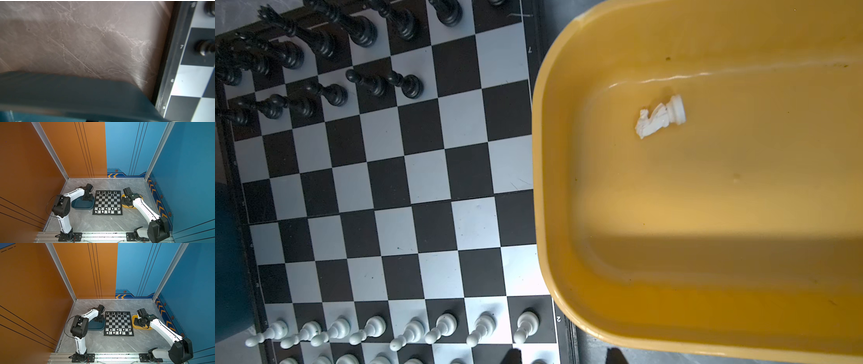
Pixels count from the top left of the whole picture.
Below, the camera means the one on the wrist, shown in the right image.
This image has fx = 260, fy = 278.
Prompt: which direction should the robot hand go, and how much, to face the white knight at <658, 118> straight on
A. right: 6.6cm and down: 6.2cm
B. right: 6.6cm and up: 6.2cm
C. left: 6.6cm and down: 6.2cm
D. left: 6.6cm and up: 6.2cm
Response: B

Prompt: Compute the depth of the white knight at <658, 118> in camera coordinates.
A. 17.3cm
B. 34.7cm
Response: A

